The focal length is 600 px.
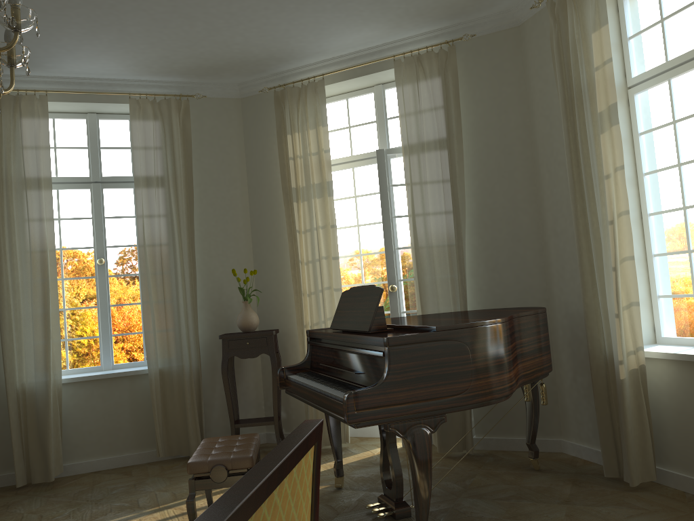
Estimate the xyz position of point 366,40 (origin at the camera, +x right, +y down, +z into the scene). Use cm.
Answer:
(18, -193, 529)

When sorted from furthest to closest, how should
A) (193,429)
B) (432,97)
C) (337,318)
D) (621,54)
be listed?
(193,429)
(432,97)
(621,54)
(337,318)

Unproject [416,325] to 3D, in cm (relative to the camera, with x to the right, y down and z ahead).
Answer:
(39, 36, 335)

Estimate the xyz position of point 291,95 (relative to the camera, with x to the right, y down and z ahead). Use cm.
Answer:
(-53, -156, 570)

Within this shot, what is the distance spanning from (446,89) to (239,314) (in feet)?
9.01

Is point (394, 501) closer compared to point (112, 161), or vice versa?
point (394, 501)

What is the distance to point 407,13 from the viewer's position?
15.9 feet

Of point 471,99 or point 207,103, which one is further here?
point 207,103

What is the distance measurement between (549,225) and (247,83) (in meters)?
3.26

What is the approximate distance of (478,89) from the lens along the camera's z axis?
5133 millimetres

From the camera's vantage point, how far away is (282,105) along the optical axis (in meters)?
5.78

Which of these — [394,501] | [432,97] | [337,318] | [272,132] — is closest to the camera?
[394,501]

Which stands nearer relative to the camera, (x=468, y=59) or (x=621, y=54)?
(x=621, y=54)

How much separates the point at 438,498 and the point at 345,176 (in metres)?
3.22

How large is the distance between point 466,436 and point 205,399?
2.51 metres

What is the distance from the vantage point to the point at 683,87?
155 inches

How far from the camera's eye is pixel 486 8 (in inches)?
192

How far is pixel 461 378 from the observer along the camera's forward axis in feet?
10.4

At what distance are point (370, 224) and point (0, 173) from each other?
3.33m

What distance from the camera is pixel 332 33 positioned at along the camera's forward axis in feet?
16.7

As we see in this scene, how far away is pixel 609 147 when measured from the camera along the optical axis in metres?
3.86

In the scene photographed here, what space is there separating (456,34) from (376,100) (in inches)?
39.8

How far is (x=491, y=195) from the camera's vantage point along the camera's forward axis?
16.6ft
